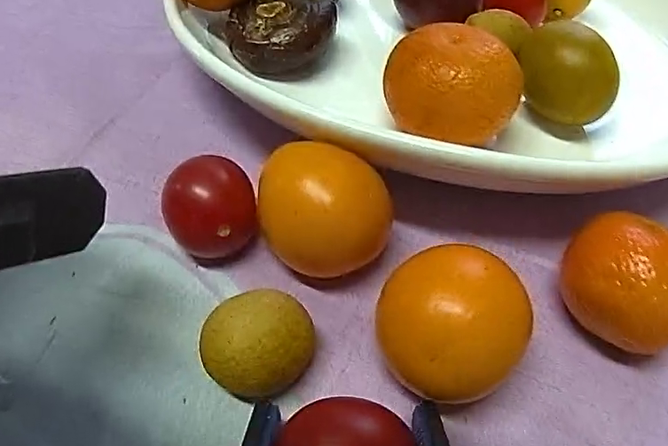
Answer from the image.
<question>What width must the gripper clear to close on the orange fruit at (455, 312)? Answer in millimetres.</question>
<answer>About 36 millimetres.</answer>
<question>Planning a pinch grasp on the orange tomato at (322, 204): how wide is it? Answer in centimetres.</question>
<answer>About 3.6 centimetres.</answer>
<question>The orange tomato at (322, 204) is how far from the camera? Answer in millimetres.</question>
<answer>About 138 millimetres.</answer>
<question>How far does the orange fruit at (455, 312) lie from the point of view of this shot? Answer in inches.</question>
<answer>About 4.6 inches.</answer>
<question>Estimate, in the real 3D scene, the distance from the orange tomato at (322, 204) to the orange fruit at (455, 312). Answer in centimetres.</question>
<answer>About 4.5 centimetres.</answer>
